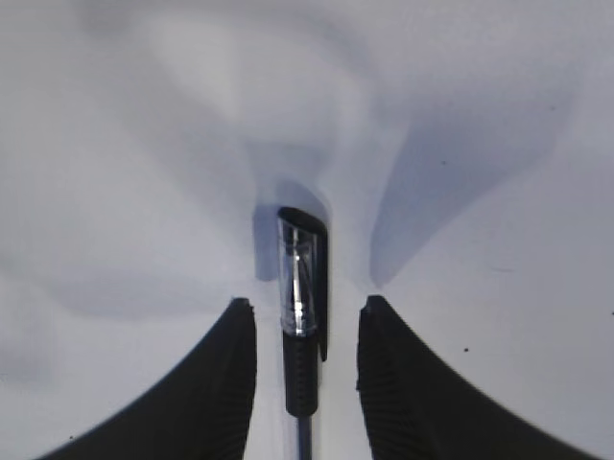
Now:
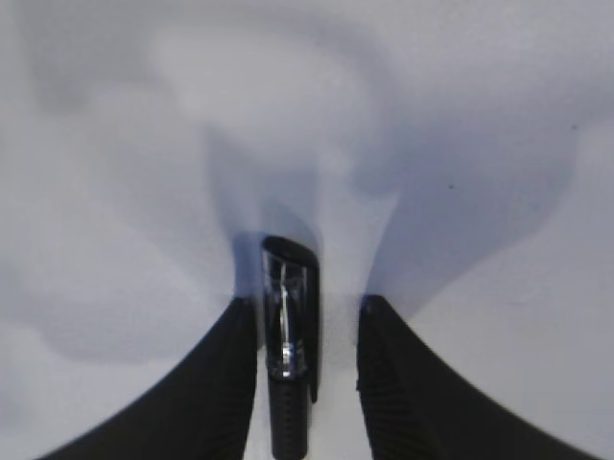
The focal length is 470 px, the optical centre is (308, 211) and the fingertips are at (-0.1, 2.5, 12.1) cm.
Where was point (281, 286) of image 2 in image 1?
[294, 250]
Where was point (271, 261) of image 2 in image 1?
[285, 228]
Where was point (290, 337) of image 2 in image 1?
[302, 298]
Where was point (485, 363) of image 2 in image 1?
[477, 327]
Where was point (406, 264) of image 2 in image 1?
[403, 234]
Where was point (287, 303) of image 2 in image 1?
[298, 266]
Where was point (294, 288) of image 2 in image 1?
[305, 253]
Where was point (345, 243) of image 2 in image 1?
[351, 214]
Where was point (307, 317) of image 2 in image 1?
[317, 280]
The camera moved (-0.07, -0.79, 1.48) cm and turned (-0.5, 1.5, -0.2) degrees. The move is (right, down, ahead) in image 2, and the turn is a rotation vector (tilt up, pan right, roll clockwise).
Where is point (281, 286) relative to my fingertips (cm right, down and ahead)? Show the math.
In image 1: (294, 250)
Lens distortion: small
Without the rotation = (294, 250) rotated by (0.5, -1.5, 0.2) degrees = (282, 246)
Shift in y = 246 - 286 = -40 px
Pixels from centre = 246 - 211 = 35 px
Depth = (focal length * move down - pixels from centre * move ahead) / shift = (470 * (-0.79) - 35 * 1.48) / (-40) = (-371.3 - 51.8) / (-40) = -423.1 / (-40) = 10.6 cm
Right of the camera = (x - centre x) * depth / focal length = (281 - 308) * 10.6 / 470 = -0.6 cm
Down from the camera = (y - centre y) * depth / focal length = (286 - 211) * 10.6 / 470 = 1.7 cm
From the fingertips = (right, down, depth) - fingertips = (-0.6, 1.7, 10.6) - (-0.1, 2.5, 12.1) = (-0.5, -0.8, -1.5) cm
Between the fingers? maybe
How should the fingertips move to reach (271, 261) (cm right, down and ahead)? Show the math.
In image 1: (285, 228)
Lens distortion: small
Without the rotation = (285, 228) rotated by (0.5, -1.5, 0.2) degrees = (273, 224)
Shift in y = 224 - 261 = -37 px
Pixels from centre = 224 - 211 = 13 px
Depth = (focal length * move down - pixels from centre * move ahead) / shift = (470 * (-0.79) - 13 * 1.48) / (-37) = (-371.3 - 19.24) / (-37) = -390.54 / (-37) = 10.6 cm
Right of the camera = (x - centre x) * depth / focal length = (271 - 308) * 10.6 / 470 = -0.8 cm
Down from the camera = (y - centre y) * depth / focal length = (261 - 211) * 10.6 / 470 = 1.1 cm
From the fingertips = (right, down, depth) - fingertips = (-0.8, 1.1, 10.6) - (-0.1, 2.5, 12.1) = (-0.7, -1.4, -1.5) cm
Between the fingers? no
